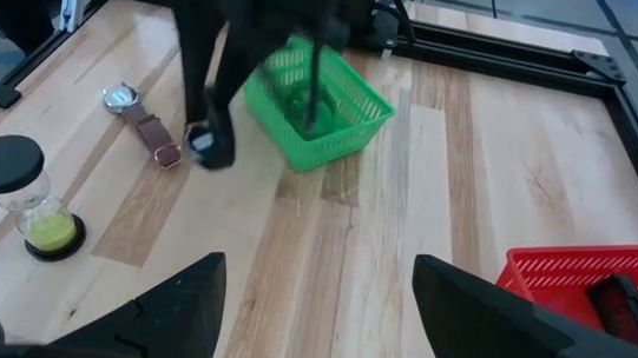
[INFO] claw tip to the red basket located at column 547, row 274 distance: 30.4 centimeters
[INFO] fingertip proximity the small hourglass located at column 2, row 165 or the brown-strapped wristwatch: The small hourglass
